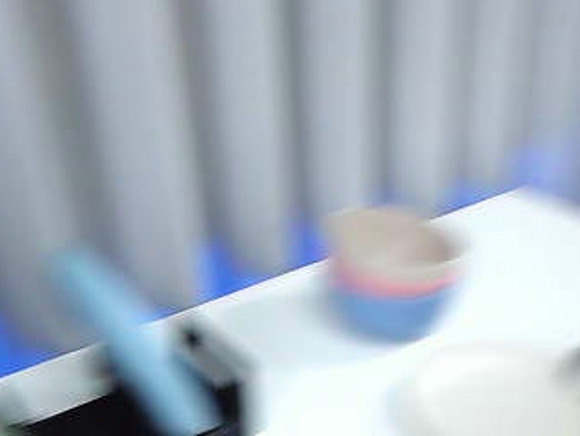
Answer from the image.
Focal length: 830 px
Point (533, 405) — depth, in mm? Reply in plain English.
Along the camera's viewing axis, point (533, 405) is 768 millimetres out.
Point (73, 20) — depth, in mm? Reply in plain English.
Along the camera's viewing axis, point (73, 20) is 756 millimetres out.
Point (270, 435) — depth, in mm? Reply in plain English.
Along the camera's viewing axis, point (270, 435) is 734 millimetres out.
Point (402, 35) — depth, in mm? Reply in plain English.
Along the camera's viewing axis, point (402, 35) is 974 millimetres out.
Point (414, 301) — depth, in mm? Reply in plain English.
Along the camera's viewing axis, point (414, 301) is 823 millimetres out.
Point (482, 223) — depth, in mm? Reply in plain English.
Along the camera's viewing axis, point (482, 223) is 1145 millimetres out.
